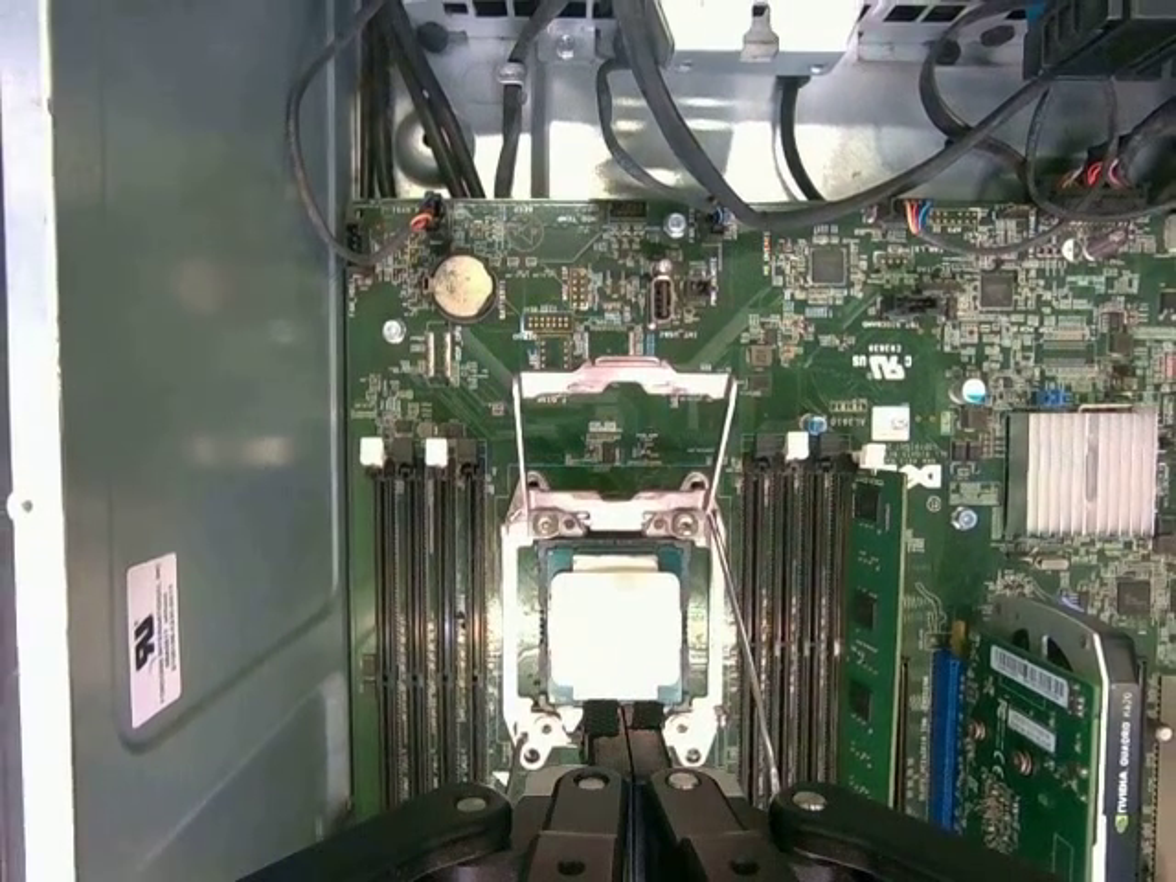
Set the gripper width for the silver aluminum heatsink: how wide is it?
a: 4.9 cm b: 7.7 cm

a

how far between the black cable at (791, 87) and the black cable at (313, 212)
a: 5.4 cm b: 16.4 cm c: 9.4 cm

b

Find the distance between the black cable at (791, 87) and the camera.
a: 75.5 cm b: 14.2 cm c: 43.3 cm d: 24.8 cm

d

